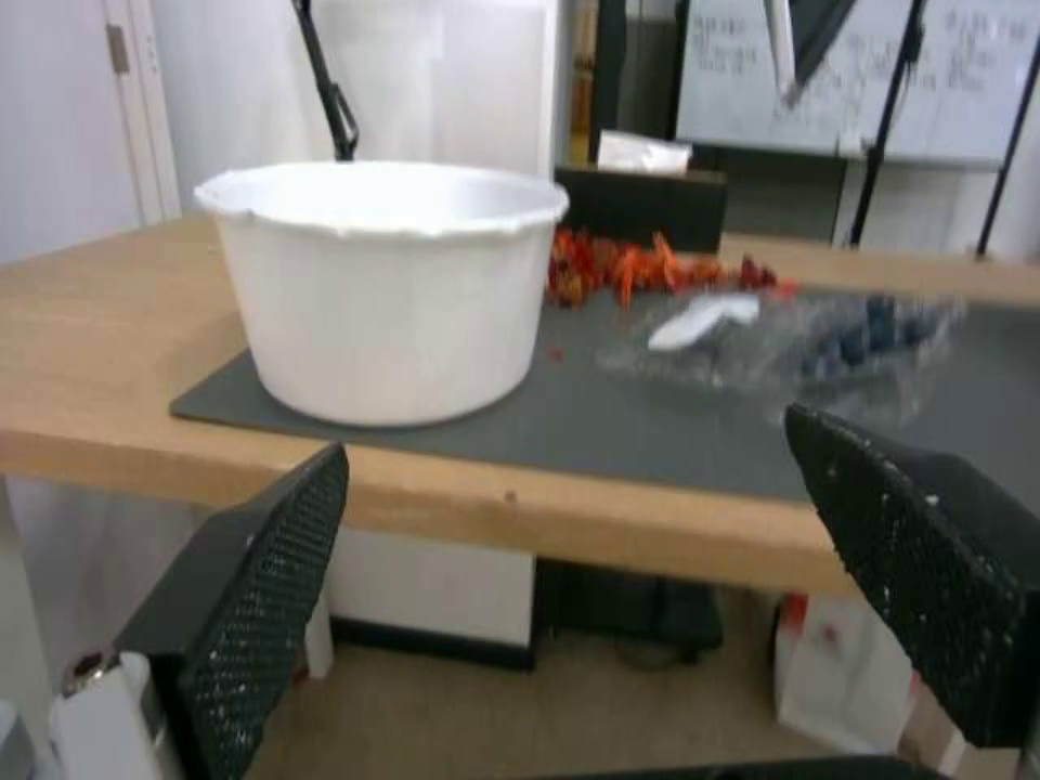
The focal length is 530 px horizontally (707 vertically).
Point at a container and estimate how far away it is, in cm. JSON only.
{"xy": [388, 280], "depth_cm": 26.1}
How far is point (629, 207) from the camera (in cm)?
71.2
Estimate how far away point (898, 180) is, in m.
2.57
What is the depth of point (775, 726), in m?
1.10
